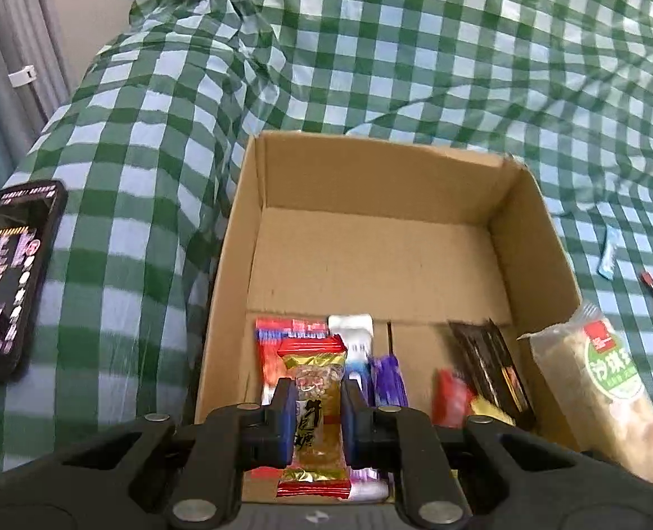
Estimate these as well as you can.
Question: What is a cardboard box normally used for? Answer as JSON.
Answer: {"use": "storing or carrying items"}

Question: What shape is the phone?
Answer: The phone is a flat rectangle with rounded corners.

Question: What's the z-distance of the lit phone at pixel (2, 277) from the camera? I need it in millimeters.
Answer: 215 mm

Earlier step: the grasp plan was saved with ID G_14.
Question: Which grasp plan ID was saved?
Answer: G_14

Question: Distance from the open cardboard box at pixel (383, 181) to the lit phone at pixel (2, 277)? I need it in millimeters.
Answer: 357 mm

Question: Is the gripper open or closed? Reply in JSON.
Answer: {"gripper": "open"}

